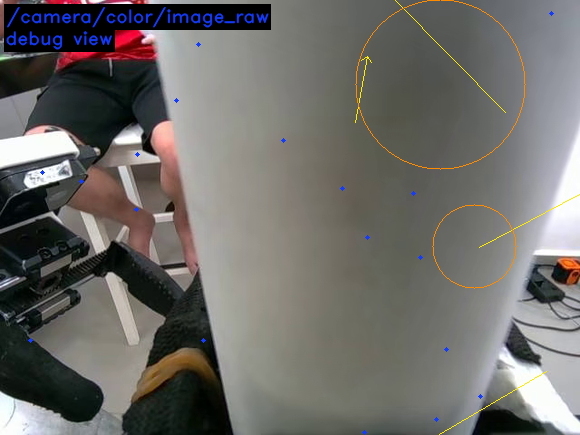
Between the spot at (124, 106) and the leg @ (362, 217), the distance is 41.1 inches.
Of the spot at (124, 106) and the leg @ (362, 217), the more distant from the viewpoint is the spot at (124, 106).
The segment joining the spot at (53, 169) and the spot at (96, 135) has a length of 33.4 inches.
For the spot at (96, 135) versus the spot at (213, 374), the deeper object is the spot at (96, 135).
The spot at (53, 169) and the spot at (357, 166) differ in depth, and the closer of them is the spot at (357, 166).
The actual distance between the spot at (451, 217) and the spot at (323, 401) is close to 1.5 inches.
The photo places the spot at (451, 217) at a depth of 1.9 inches.
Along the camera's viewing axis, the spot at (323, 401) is 2.5 inches out.
